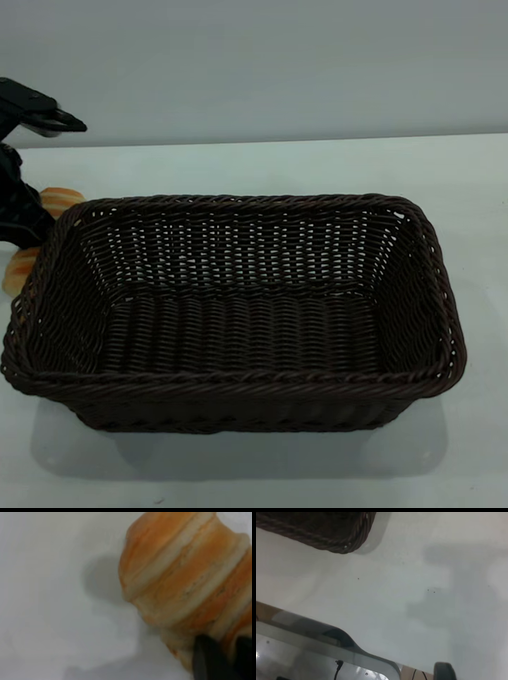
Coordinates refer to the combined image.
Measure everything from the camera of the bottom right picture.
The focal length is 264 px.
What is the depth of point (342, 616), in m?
0.415
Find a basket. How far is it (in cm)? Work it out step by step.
Pixel: (330, 531)
Endpoints: (270, 531), (369, 531)
Apparent span = 369 - 270 = 99 px
Real span ~ 11.2 cm
Distance = focal length * real span / apparent span = 264 * 11.2 / 99 = 29.9 cm
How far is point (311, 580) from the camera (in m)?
0.408
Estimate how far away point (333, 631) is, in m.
0.831
